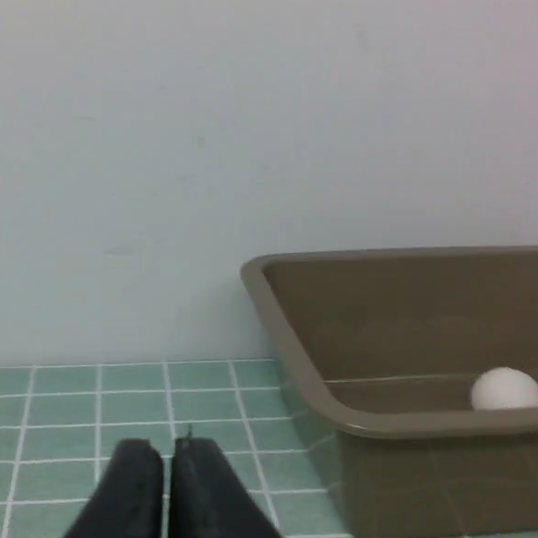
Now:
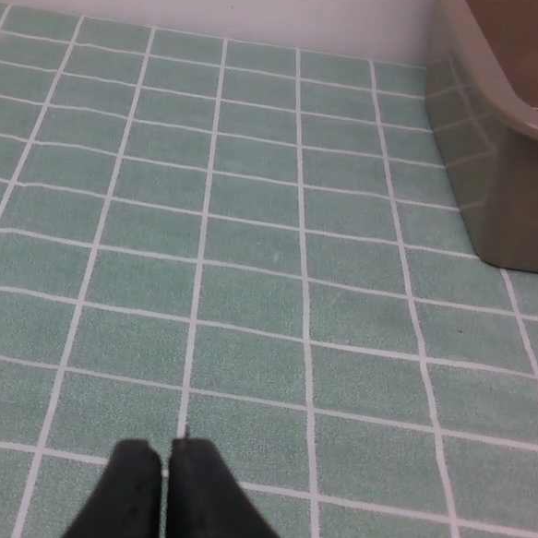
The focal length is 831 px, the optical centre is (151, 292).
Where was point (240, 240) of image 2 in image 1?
out of view
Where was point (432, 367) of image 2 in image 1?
out of view
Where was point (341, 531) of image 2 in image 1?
out of view
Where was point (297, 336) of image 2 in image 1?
out of view
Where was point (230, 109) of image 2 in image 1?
[108, 432]
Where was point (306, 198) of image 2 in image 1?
hidden
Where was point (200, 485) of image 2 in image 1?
on the gripper
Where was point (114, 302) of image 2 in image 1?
out of view
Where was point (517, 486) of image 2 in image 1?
out of view
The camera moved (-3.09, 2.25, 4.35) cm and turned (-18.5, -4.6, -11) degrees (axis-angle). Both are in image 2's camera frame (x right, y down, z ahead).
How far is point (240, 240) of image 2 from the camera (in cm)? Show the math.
Same point in image 1: out of view, so can't triangulate
Estimated depth ≈ 39.5 cm
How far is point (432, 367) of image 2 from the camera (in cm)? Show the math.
Same point in image 1: out of view, so can't triangulate
Estimated depth ≈ 35.0 cm
